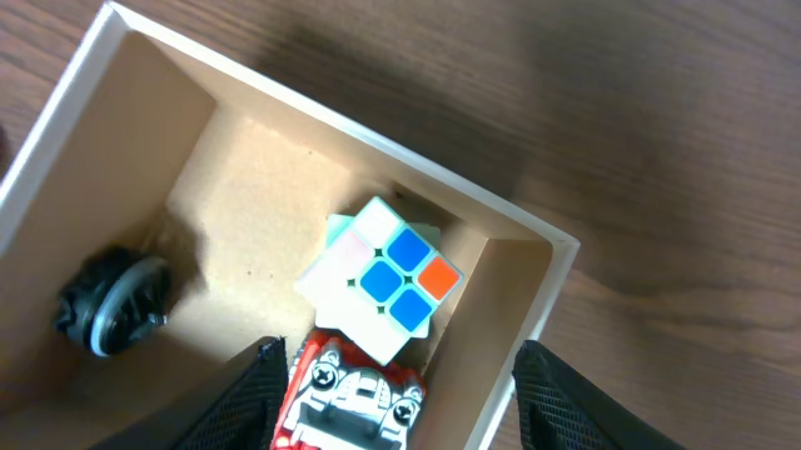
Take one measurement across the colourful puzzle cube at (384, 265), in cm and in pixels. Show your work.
True span ≈ 5.7 cm
Edges: (345, 332), (410, 224)
Span in pixels = √((410 - 345)² + (332 - 224)²) = 126 px
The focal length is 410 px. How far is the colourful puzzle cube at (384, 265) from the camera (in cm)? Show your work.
Depth = focal length × true span / span in pixels = 410 × 5.7 / 126 = 18.5 cm
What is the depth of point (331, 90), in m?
0.241
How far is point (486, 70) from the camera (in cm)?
24.8
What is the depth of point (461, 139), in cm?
24.6
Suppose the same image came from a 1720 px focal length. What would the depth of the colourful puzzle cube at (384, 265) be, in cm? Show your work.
Depth = focal length × true span / span in pixels = 1720 × 5.7 / 126 = 77.8 cm
